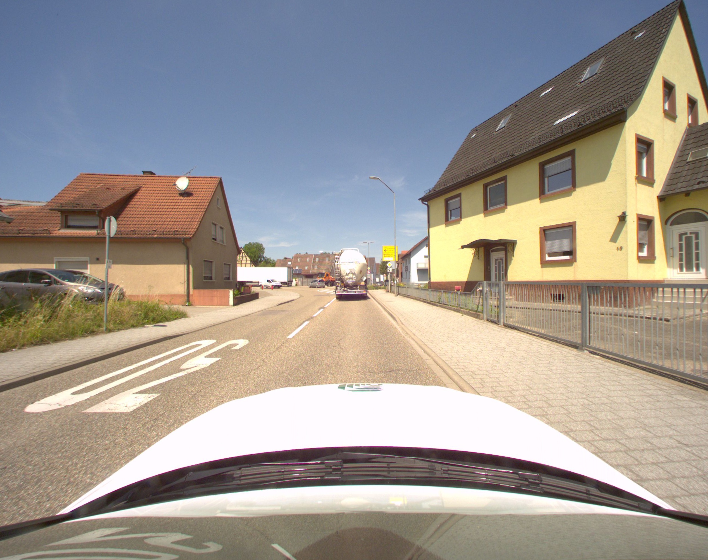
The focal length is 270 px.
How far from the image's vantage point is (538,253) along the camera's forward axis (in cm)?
1213

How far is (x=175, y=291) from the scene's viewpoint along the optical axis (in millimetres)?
16257

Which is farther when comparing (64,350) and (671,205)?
(671,205)

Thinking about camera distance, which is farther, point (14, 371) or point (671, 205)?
point (671, 205)

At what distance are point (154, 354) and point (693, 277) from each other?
57.0ft

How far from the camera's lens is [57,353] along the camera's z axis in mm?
5675

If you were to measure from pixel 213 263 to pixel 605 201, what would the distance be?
21.4 m

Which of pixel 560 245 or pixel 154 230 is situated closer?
pixel 560 245

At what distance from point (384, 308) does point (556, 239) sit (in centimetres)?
812

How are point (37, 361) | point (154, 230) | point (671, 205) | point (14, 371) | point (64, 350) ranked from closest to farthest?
point (14, 371) < point (37, 361) < point (64, 350) < point (671, 205) < point (154, 230)

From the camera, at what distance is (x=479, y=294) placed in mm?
9200

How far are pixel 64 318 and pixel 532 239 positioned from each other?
658 inches

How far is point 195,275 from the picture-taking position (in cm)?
1666

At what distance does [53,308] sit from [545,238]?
1711 centimetres

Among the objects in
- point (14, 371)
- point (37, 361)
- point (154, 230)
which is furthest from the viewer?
point (154, 230)

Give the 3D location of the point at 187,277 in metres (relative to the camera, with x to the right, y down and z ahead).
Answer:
(-9.82, -0.13, 16.24)

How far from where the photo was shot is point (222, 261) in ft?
69.1

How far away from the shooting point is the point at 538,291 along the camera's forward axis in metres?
6.36

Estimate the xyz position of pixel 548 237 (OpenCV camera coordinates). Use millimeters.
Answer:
(8423, -1812, 11800)

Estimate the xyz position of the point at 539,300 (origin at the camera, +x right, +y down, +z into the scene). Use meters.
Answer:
(4.30, 0.47, 6.35)

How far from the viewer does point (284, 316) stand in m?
12.3

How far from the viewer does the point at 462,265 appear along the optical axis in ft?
52.8

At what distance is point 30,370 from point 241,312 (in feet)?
31.1
